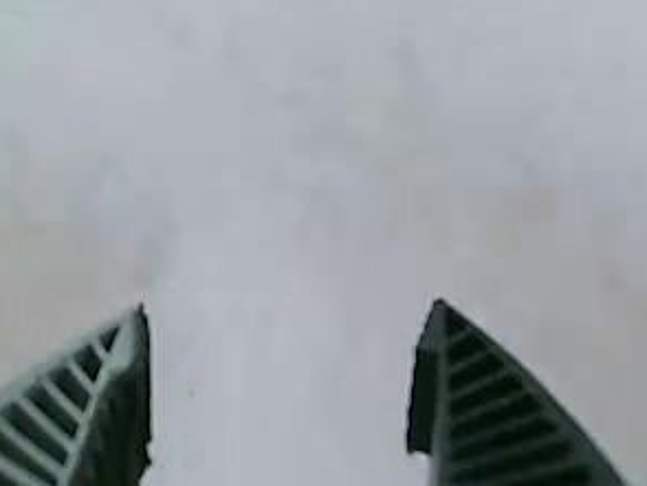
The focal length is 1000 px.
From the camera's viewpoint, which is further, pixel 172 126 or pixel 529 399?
pixel 172 126

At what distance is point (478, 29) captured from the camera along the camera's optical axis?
0.22 meters

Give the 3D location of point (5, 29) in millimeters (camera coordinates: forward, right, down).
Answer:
(212, -70, -47)

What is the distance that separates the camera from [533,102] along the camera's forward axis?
218mm

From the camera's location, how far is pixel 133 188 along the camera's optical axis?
0.681 ft

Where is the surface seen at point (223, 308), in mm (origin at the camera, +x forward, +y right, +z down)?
(204, -20, 13)

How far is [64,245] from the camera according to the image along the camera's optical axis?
0.669ft

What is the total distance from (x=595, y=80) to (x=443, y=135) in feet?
0.11

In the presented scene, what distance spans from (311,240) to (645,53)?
82 mm

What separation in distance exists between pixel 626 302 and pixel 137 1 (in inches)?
4.69

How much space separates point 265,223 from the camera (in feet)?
0.68

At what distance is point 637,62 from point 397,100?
5.1 centimetres

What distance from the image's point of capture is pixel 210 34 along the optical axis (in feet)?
0.71

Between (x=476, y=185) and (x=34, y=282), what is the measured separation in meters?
0.09

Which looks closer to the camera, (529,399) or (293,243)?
(529,399)

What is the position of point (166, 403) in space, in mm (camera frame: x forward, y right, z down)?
(200, -31, 32)

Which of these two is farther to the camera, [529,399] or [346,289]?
[346,289]

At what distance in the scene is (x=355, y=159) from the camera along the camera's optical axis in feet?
0.70

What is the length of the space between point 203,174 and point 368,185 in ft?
0.11

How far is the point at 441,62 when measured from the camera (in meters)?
0.22

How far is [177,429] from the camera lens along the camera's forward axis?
19.9 centimetres
